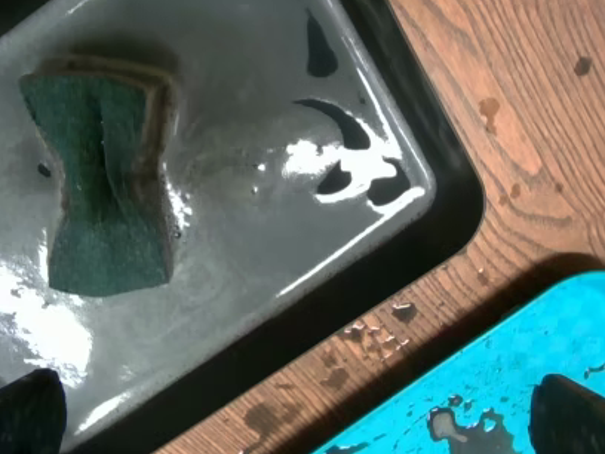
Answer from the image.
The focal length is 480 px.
1. Compute the depth of the point at x=361, y=54 in camera coordinates.
[A] 305 millimeters
[B] 431 millimeters
[C] 216 millimeters
[D] 153 millimeters
[C] 216 millimeters
2. At what distance from the camera does the point at x=264, y=61 appear?
[A] 131 millimeters
[B] 82 millimeters
[C] 340 millimeters
[D] 211 millimeters
[D] 211 millimeters
3. Which is farther away in this picture, the point at x=220, y=356 or the point at x=178, y=89?
[A] the point at x=178, y=89
[B] the point at x=220, y=356
[B] the point at x=220, y=356
